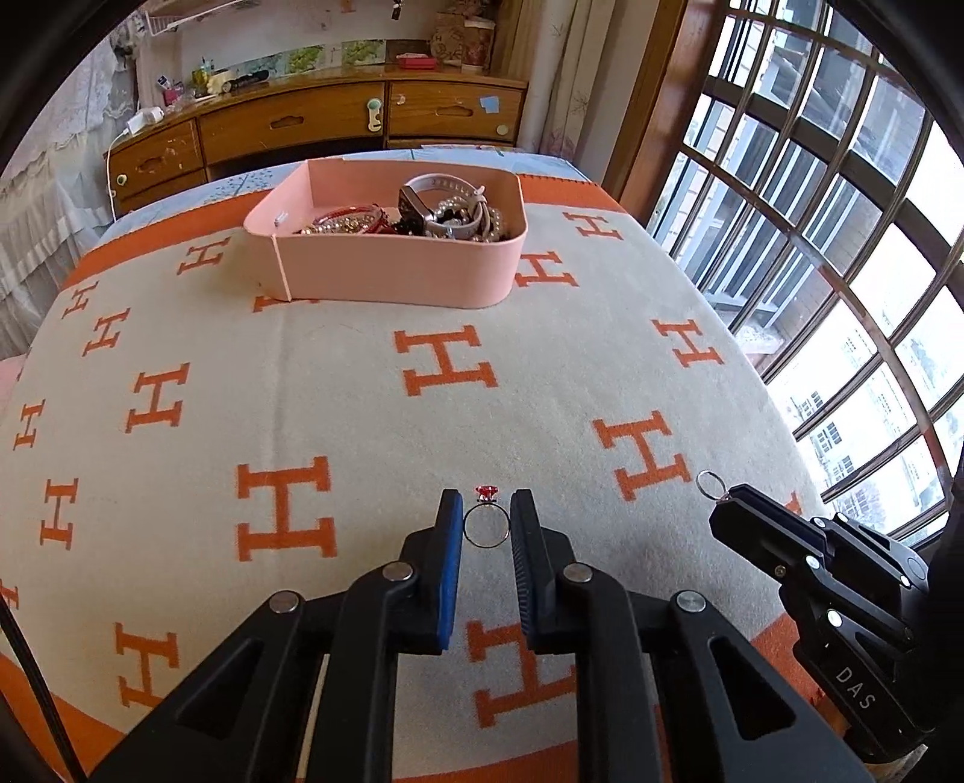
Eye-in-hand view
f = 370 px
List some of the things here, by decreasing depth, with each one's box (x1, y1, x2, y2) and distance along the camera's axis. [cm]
- wooden drawer cabinet: [388, 81, 522, 143], 68.1 cm
- red bracelet: [301, 205, 389, 234], 23.9 cm
- wristwatch: [399, 173, 491, 240], 21.4 cm
- pink plastic box: [244, 158, 527, 308], 18.4 cm

